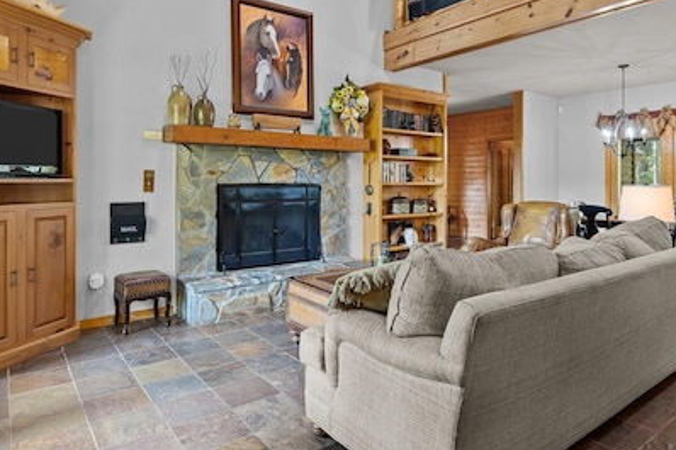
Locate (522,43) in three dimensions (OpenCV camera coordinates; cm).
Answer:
(185, -183, 459)

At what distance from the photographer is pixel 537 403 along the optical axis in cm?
177

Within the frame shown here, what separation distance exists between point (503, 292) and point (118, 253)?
3.51 metres

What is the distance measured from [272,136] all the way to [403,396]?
3.36 m

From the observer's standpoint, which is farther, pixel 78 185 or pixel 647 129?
pixel 647 129

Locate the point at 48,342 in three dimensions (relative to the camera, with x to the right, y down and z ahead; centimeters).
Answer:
(-195, 78, 356)

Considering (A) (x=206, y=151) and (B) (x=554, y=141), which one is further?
(B) (x=554, y=141)

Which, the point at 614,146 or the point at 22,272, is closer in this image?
the point at 22,272

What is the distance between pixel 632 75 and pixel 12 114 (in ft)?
21.9

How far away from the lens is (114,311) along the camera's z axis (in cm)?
422

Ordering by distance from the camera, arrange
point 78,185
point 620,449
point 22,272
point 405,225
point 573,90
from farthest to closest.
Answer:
point 573,90 → point 405,225 → point 78,185 → point 22,272 → point 620,449

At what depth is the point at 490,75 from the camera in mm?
6035

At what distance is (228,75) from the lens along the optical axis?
463cm

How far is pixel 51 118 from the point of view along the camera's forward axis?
11.6 ft

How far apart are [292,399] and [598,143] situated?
663cm

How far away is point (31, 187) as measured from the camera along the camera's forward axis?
3.75 meters

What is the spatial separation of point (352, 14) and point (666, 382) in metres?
4.64

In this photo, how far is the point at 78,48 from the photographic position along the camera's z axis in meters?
3.90

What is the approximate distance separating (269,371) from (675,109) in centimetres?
648

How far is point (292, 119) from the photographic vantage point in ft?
16.4

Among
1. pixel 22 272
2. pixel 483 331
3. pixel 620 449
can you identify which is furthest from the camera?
pixel 22 272

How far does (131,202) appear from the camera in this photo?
13.9ft

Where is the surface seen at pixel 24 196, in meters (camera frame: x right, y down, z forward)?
(-2.25, -0.23, 3.73)
